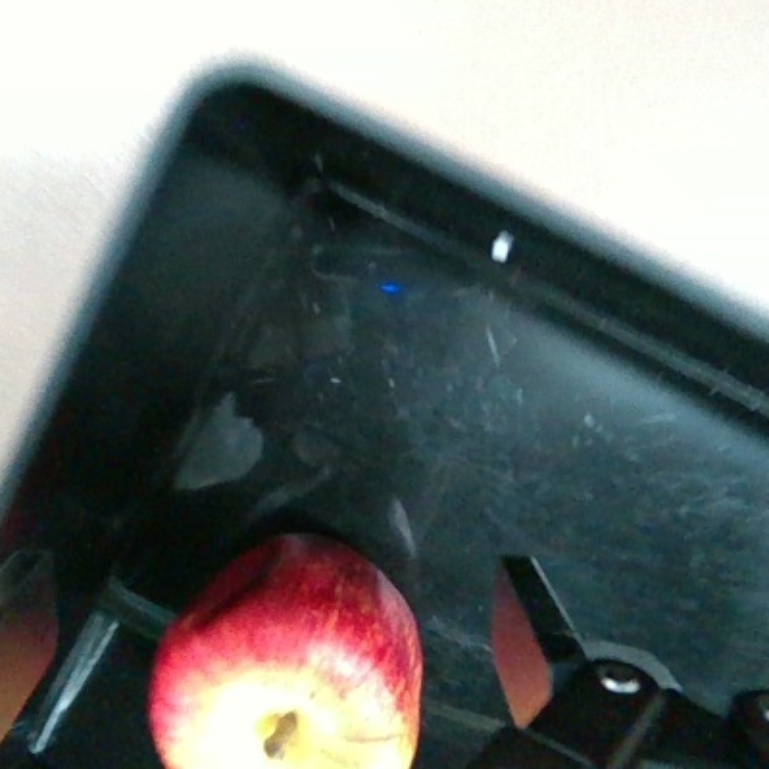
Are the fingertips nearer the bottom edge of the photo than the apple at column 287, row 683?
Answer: no
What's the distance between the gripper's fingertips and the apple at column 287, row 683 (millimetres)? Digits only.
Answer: 25
